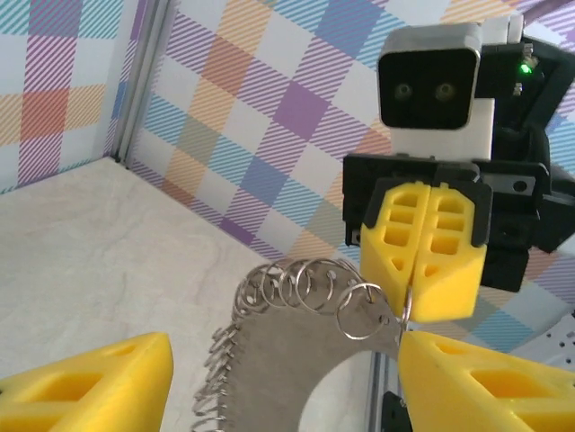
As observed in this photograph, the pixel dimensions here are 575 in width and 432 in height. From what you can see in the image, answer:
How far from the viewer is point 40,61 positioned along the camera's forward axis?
53.8cm

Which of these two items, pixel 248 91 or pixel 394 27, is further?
pixel 248 91

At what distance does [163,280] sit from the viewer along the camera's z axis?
60.1 centimetres

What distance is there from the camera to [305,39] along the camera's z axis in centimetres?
64.7

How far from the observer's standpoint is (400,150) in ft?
0.662

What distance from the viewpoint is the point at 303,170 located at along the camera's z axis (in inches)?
29.54

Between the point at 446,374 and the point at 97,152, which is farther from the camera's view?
the point at 97,152

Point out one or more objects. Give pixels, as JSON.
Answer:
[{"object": "keyring", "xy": [278, 364]}]

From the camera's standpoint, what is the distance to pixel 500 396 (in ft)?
0.231

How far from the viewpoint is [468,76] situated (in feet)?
0.490

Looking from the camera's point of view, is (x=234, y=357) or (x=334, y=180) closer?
(x=234, y=357)

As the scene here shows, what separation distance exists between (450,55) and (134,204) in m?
0.679

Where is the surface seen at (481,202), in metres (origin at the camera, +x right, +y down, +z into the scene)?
(0.087, -0.006, 0.154)

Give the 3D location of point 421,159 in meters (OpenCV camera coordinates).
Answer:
(0.074, -0.030, 0.186)

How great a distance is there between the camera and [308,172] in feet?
2.454

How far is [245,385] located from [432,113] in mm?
152

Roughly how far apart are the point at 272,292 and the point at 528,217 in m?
0.137

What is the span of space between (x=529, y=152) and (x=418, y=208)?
131 mm
